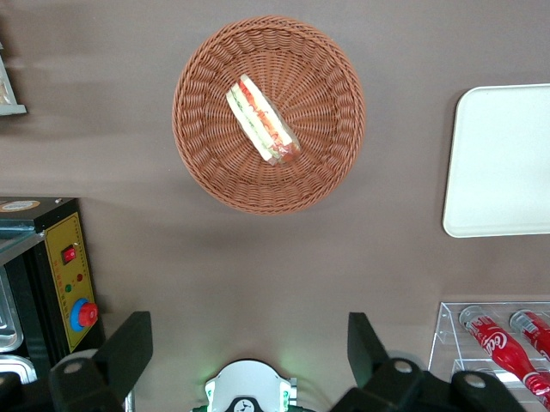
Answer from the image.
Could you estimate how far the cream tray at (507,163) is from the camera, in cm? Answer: 58.1 cm
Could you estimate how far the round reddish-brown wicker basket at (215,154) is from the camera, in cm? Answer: 56.2 cm
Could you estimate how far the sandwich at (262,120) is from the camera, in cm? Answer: 46.1 cm
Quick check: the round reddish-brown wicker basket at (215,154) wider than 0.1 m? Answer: yes
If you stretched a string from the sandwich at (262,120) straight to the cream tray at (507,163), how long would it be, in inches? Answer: 17.4 in
